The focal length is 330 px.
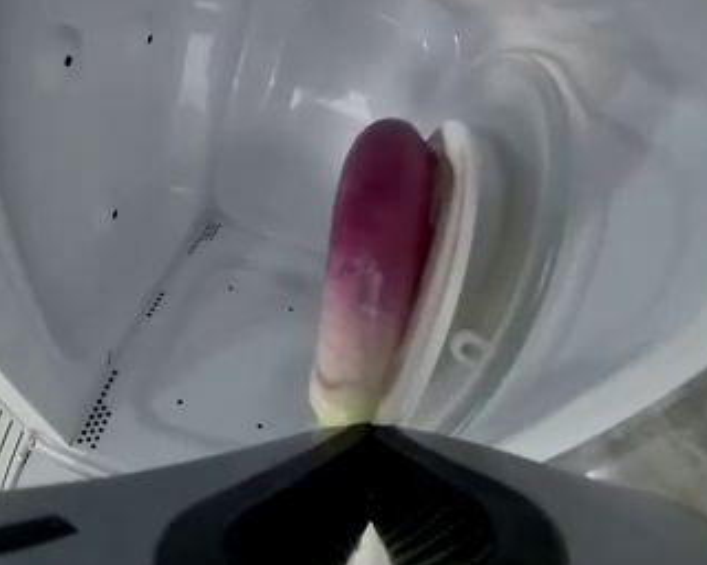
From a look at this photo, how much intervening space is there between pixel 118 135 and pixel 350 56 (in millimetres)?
191

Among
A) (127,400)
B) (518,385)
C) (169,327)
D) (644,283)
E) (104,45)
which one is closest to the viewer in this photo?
(644,283)

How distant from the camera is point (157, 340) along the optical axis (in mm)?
245

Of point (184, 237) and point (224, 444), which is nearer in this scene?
point (224, 444)

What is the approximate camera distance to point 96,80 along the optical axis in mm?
144

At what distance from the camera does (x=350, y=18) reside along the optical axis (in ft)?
0.73

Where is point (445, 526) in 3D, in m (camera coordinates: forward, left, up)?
(0.072, -0.022, -0.062)

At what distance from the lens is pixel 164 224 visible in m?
0.27

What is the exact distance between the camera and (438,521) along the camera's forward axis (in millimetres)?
74

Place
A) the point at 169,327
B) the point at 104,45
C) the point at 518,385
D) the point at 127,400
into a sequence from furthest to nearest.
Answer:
the point at 169,327 → the point at 127,400 → the point at 104,45 → the point at 518,385

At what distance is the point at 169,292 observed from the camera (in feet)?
0.90

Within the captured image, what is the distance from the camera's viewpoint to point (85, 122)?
0.498 ft

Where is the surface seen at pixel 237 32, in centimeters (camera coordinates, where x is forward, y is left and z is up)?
(21.9, 9.4, 19.5)

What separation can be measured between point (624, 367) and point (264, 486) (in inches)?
3.38

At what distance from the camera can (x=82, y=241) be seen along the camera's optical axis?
185mm

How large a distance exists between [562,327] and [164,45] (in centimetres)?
26.9

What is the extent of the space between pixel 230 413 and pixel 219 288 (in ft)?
0.41

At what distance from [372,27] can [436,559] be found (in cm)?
32.3

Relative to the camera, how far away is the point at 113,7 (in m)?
0.12

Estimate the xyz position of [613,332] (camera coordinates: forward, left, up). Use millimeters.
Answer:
(62, -58, -12)

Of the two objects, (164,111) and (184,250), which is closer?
(164,111)

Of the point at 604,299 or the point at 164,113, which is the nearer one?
the point at 604,299
